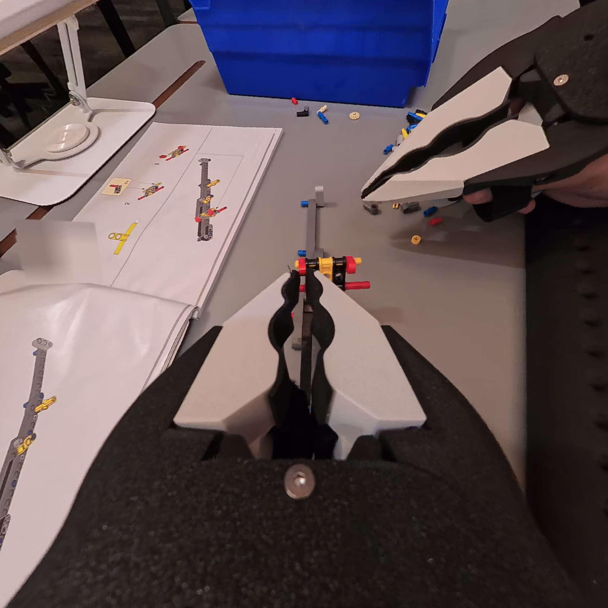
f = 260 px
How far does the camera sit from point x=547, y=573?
1.7 inches

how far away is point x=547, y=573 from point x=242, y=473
2.1 inches

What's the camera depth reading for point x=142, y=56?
19.1 inches

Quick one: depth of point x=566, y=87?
5.2 inches

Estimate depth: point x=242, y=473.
2.0 inches

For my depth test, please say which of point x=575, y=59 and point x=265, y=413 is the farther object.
Point x=575, y=59

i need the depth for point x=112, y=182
12.2 inches

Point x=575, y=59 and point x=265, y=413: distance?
9.0 inches

